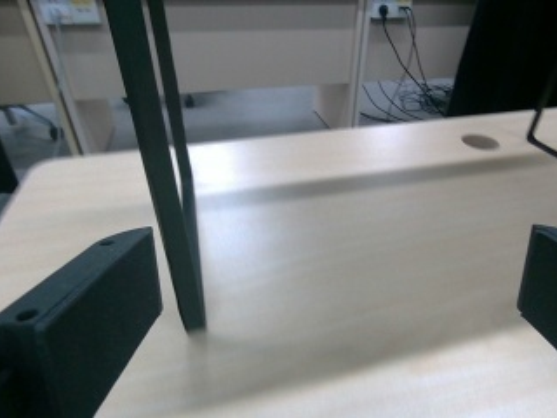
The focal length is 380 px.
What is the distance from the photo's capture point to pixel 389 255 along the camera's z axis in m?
0.339

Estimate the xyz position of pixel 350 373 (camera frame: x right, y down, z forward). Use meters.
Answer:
(0.048, 0.108, 0.244)

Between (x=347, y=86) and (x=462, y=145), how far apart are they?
53.52 inches

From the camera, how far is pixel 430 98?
7.563ft

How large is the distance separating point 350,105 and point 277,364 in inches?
66.71

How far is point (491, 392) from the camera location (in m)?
0.229

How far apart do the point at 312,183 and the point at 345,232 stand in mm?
98

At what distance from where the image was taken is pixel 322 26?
1516 mm

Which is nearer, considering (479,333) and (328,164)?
(479,333)

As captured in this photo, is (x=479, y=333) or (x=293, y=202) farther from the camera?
(x=293, y=202)

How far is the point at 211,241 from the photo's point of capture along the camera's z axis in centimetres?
36.4

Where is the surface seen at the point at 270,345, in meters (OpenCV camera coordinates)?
(-0.005, 0.096, 0.265)

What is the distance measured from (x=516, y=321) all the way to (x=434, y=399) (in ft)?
0.333

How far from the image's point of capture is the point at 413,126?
0.588m

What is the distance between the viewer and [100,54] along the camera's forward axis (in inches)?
55.78

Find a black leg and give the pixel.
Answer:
(159,175)

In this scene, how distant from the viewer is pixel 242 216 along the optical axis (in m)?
0.394

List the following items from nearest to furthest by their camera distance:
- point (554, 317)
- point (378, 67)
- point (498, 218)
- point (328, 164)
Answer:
point (554, 317) < point (498, 218) < point (328, 164) < point (378, 67)
